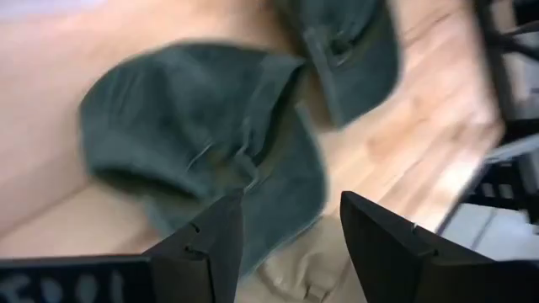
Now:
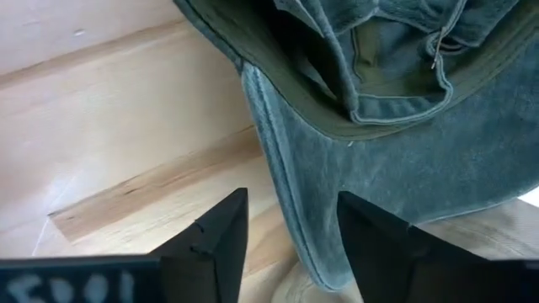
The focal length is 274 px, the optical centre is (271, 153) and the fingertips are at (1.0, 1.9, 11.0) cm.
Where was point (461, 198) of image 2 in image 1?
[294, 223]
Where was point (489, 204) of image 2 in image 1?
[310, 222]
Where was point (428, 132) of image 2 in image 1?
[257, 196]
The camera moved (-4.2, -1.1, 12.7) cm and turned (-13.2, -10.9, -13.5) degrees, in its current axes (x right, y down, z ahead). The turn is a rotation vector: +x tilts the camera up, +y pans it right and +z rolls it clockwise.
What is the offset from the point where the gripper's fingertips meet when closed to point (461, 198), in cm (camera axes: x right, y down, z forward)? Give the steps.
Same point in image 1: (294, 223)
Lens distortion: small
Corrected for the turn = (294, 223) rotated by (13.2, 10.9, 13.5) degrees = (336, 169)
Parallax in x = 336 - 461 = -125 px
Pixels from centre = 336 - 271 = 65 px
Depth = (focal length × move right - pixels from centre × move ahead) / parallax = (274 × (-4.2) - 65 × 12.7) / (-125) = (-1150.8 - 825.5) / (-125) = -1976.3 / (-125) = 15.8 cm
Right of the camera = (x - centre x) × depth / focal length = (461 - 271) × 15.8 / 274 = 11.0 cm
Down from the camera = (y - centre y) × depth / focal length = (198 - 153) × 15.8 / 274 = 2.6 cm
Offset = (right, down, depth) - fingertips = (11.0, 2.6, 15.8) - (1.0, 1.9, 11.0) = (10.0, 0.7, 4.8) cm
Is that point where the fingertips would close? no
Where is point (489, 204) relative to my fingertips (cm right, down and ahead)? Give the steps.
Same point in image 1: (310, 222)
Lens distortion: small
Corrected for the turn = (310, 222) rotated by (13.2, 10.9, 13.5) degrees = (352, 173)
Parallax in x = 352 - 489 = -137 px
Pixels from centre = 352 - 271 = 81 px
Depth = (focal length × move right - pixels from centre × move ahead) / parallax = (274 × (-4.2) - 81 × 12.7) / (-137) = (-1150.8 - 1028.7) / (-137) = -2179.5 / (-137) = 15.9 cm
Right of the camera ≈ 12.9 cm
Down from the camera ≈ 3.0 cm
Offset = (right, down, depth) - fingertips = (12.9, 3.0, 15.9) - (1.0, 1.9, 11.0) = (11.9, 1.1, 4.9) cm
Is that point where the fingertips would close? no
